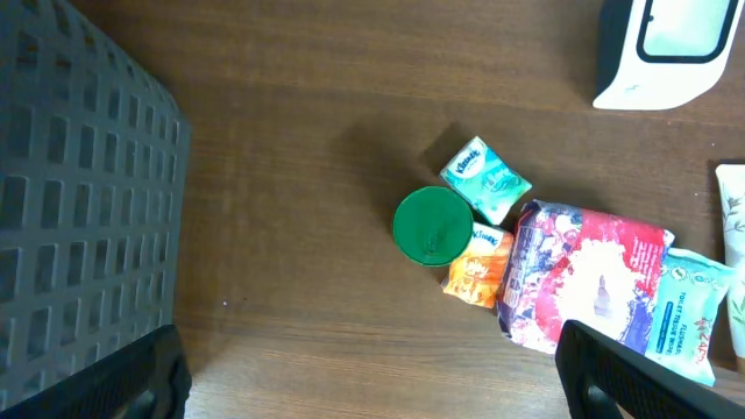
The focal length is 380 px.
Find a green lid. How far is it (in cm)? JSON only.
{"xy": [433, 219], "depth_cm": 31.0}
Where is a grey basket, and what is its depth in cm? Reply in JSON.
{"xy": [94, 126], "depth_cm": 24.1}
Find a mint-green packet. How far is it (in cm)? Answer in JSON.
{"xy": [696, 278], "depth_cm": 34.5}
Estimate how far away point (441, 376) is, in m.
0.391
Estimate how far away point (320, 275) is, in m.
0.397
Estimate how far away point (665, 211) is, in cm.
38.8
